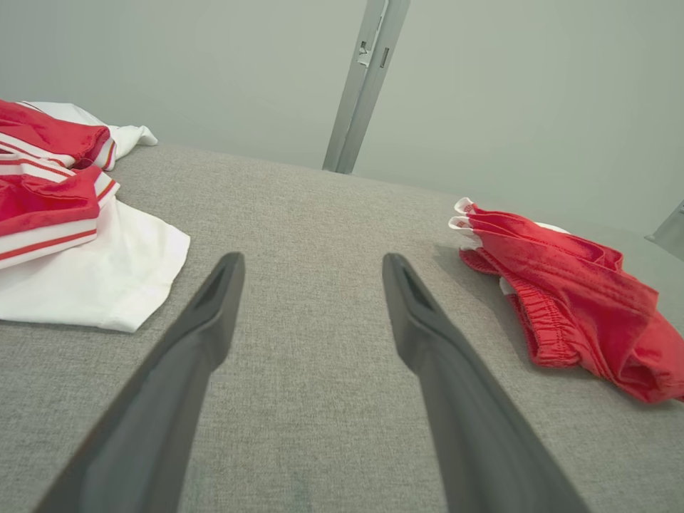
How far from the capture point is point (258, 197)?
337 millimetres

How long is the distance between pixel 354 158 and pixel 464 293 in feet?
1.788

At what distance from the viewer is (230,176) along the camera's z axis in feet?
1.182

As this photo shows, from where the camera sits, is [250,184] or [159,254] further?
[250,184]

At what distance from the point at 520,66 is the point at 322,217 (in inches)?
25.44

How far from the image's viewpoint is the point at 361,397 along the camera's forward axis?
0.206 m

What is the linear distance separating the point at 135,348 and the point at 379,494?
147 millimetres

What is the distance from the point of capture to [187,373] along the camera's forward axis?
6.6 centimetres

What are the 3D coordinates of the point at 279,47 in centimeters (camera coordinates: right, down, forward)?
(-11.2, -38.2, 60.9)

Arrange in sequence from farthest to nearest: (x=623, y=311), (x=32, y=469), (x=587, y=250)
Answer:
(x=587, y=250) > (x=623, y=311) > (x=32, y=469)

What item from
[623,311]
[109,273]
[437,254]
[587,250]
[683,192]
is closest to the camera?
[109,273]

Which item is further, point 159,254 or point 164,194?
point 164,194

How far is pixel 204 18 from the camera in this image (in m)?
0.555

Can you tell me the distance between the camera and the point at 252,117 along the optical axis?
676 millimetres

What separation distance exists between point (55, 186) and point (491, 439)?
0.266 meters

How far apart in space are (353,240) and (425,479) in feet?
0.628

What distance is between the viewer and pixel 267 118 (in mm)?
684

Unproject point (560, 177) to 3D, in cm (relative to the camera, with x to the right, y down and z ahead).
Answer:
(54.4, -19.8, 92.0)

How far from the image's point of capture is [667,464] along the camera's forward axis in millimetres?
242

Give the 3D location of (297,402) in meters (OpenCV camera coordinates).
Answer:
(-0.024, 0.080, 0.191)

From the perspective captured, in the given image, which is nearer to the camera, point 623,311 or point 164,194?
point 623,311

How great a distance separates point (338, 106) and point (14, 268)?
0.636m

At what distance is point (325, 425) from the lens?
187 mm
